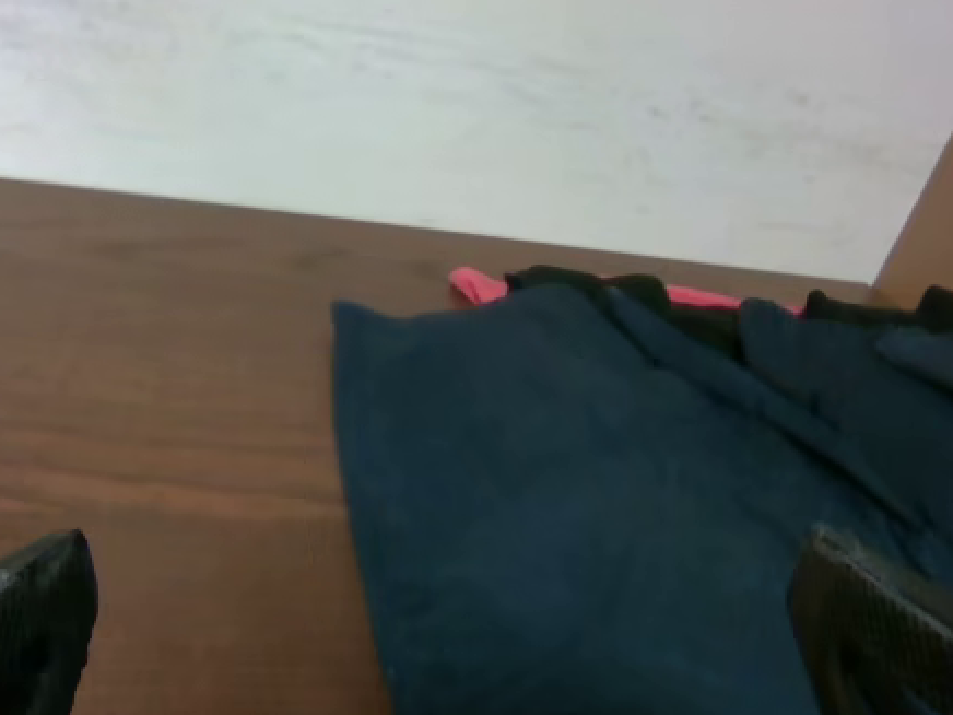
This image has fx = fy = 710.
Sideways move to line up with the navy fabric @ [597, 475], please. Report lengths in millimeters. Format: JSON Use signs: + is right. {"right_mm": 79}
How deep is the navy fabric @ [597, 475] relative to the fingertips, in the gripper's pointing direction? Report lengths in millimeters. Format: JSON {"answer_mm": 221}
